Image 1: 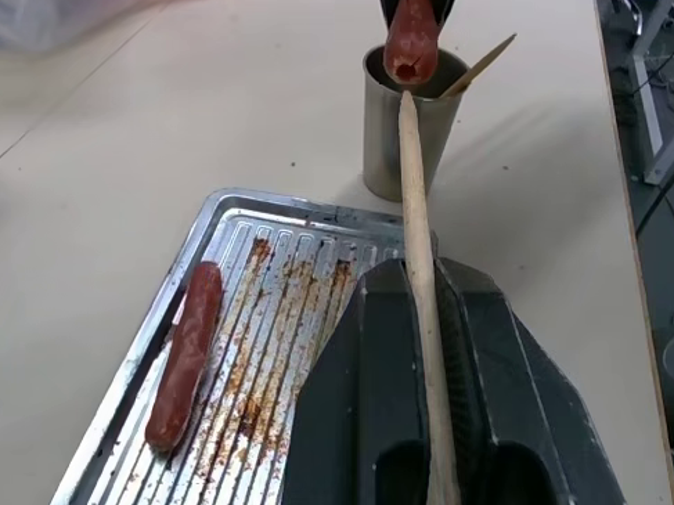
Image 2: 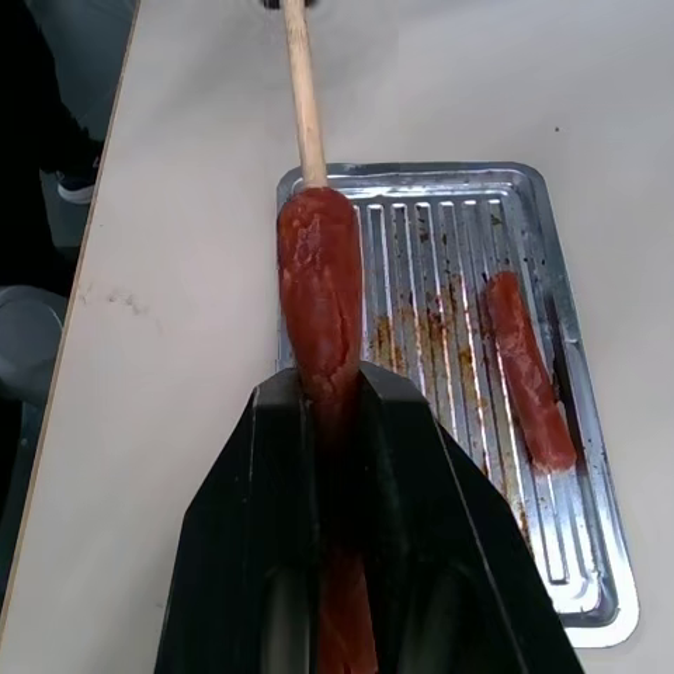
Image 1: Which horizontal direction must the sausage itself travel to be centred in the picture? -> Right
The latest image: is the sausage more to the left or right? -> Right
